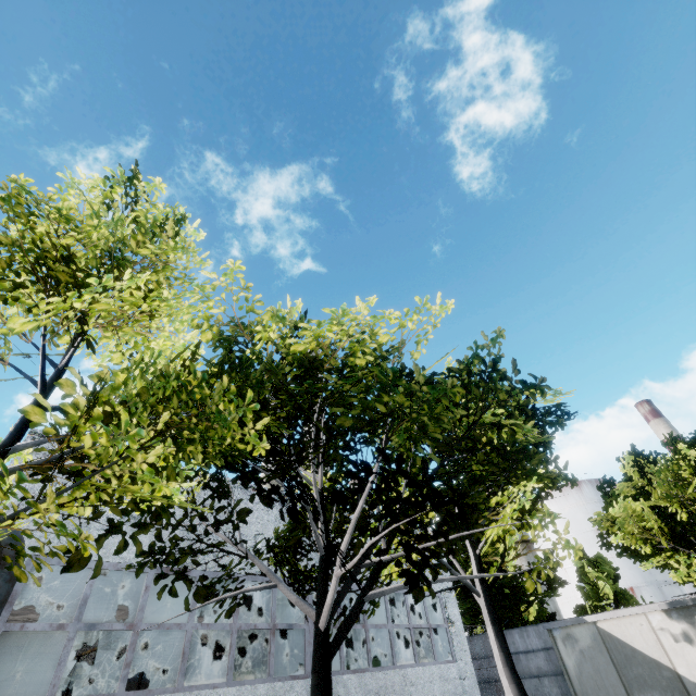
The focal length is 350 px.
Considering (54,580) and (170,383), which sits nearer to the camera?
(170,383)

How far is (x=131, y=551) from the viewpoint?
356 inches

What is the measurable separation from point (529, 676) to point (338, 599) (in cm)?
1833

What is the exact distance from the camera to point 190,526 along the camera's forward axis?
19.5 ft

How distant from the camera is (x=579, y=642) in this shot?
1306 cm

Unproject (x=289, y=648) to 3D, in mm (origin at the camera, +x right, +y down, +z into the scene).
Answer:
(-3788, 19576, 22656)

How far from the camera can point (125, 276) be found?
420cm

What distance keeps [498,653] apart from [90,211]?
1222 cm

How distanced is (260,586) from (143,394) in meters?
4.09

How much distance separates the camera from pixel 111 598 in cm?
1898

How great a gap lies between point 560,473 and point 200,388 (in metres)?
11.6

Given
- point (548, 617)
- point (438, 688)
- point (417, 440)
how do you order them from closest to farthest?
point (417, 440) → point (438, 688) → point (548, 617)

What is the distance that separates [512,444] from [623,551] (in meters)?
18.3

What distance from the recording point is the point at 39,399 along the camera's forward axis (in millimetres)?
3418

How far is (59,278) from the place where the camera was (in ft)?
13.2

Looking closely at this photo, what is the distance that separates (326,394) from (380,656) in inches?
788

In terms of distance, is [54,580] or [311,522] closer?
[311,522]

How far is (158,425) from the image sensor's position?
4043 millimetres

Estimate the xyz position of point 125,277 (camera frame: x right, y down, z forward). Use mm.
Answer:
(-2696, -850, 4219)

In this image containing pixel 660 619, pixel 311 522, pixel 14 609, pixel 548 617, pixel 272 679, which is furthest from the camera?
pixel 548 617

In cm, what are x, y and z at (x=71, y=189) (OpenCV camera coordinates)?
(-461, -263, 579)

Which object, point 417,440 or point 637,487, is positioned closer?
point 417,440

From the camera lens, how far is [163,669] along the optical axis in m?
16.7
